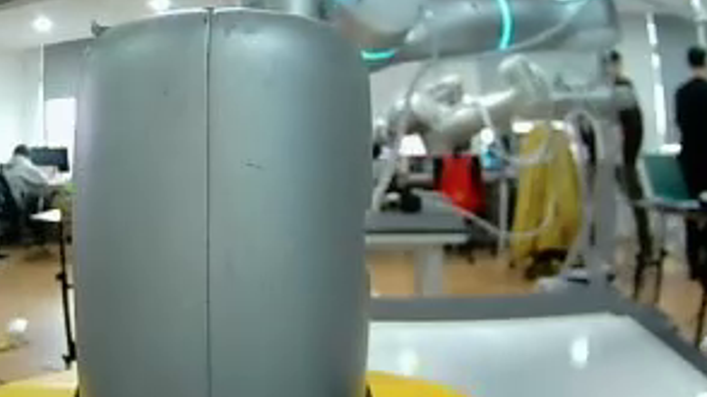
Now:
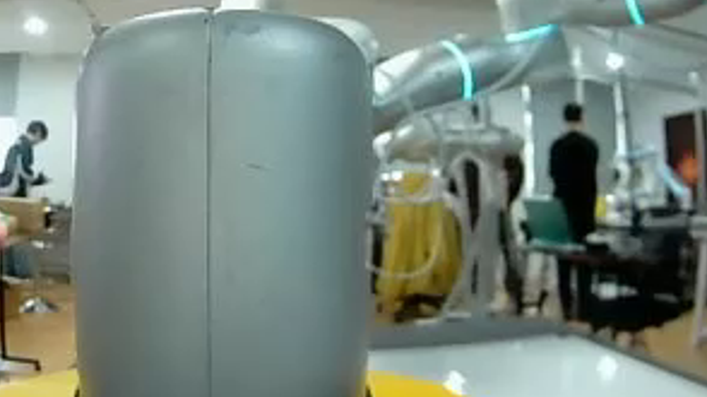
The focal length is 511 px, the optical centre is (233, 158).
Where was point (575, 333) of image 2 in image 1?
[632, 312]
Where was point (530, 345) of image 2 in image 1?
[580, 323]
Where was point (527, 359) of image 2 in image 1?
[568, 339]
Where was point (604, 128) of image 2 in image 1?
out of view
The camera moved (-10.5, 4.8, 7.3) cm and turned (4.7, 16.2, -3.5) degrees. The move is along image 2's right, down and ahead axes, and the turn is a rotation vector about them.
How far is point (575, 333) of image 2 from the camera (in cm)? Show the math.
In image 1: (632, 312)
Lens distortion: too large to triangulate
Depth: about 56.8 cm
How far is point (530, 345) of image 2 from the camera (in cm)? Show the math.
In image 1: (580, 323)
Lens distortion: too large to triangulate
Depth: about 54.6 cm
